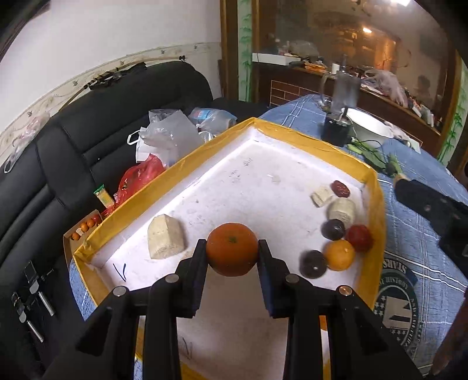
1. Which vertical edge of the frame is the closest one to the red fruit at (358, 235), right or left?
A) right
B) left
A) right
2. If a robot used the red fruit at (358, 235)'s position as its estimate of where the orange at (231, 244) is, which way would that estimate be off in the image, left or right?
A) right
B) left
A) right
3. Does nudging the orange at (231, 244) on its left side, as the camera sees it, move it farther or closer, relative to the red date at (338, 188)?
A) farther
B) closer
B) closer
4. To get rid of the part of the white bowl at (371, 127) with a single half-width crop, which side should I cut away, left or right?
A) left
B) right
B) right
